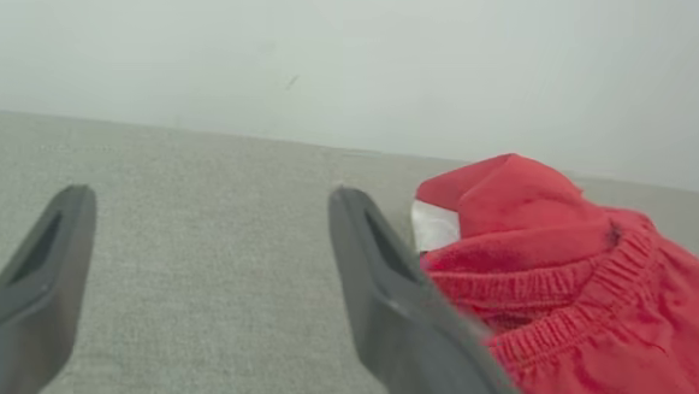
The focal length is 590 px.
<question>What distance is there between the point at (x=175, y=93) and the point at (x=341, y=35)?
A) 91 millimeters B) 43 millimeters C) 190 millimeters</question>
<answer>C</answer>
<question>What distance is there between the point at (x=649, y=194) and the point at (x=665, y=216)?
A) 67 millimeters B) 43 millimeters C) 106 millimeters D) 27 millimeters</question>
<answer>A</answer>
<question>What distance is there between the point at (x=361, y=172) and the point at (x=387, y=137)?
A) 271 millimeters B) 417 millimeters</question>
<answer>A</answer>
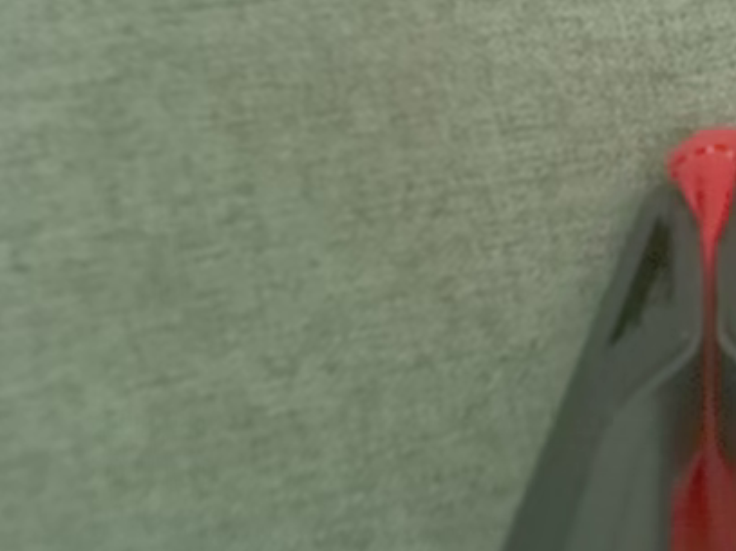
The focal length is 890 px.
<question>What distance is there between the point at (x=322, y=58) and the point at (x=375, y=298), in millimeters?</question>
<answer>26 millimeters</answer>
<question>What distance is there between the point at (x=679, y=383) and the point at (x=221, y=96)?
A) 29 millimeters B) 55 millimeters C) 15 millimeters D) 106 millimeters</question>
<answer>B</answer>
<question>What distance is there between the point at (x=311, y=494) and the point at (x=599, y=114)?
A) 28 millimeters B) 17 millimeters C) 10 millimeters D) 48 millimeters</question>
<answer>D</answer>
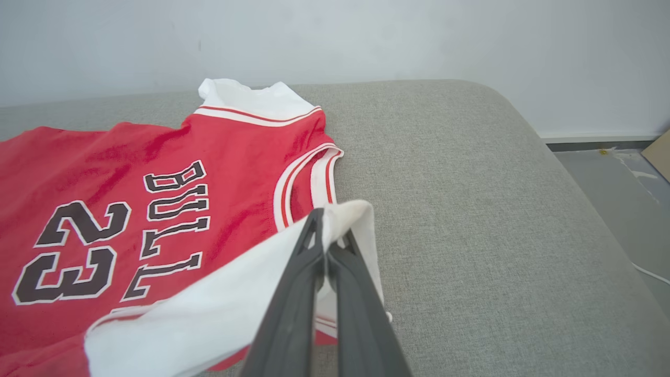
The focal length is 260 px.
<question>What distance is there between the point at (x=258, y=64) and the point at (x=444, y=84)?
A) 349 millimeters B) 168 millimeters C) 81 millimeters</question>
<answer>A</answer>
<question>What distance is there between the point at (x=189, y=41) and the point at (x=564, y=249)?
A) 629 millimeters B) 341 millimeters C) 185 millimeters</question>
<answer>A</answer>
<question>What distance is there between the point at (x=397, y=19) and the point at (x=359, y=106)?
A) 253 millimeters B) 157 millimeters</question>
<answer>A</answer>
